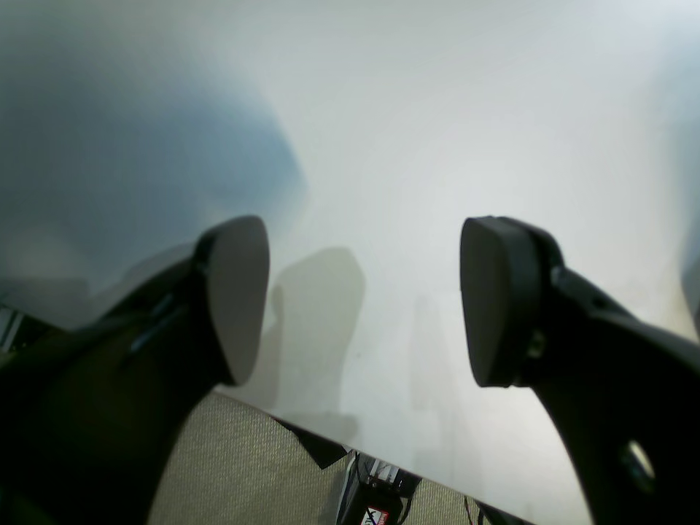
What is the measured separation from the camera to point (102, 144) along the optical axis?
0.158 m

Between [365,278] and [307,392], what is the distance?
0.175 feet

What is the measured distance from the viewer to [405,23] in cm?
16.7

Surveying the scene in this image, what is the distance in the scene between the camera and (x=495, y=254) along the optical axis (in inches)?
3.31

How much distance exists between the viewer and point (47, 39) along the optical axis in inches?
6.14

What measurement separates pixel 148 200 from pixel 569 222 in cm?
17.9

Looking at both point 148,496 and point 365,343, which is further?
point 365,343

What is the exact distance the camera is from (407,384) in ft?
0.556

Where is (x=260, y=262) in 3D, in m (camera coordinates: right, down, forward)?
(-0.025, 0.000, 0.113)

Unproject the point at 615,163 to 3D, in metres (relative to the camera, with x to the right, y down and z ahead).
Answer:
(0.123, -0.046, 0.176)

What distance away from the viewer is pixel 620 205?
177 mm

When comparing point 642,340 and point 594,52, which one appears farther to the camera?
point 594,52

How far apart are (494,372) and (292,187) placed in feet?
0.363

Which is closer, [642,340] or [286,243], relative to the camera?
[642,340]

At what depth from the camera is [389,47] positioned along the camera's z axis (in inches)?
6.54

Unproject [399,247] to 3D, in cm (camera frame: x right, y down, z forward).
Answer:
(2.2, -0.6, 16.8)

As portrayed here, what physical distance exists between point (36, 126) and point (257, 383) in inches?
5.09

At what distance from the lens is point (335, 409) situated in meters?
0.167

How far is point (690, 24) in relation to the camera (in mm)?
178

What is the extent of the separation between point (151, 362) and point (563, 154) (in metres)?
0.179

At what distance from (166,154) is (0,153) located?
2.35 inches
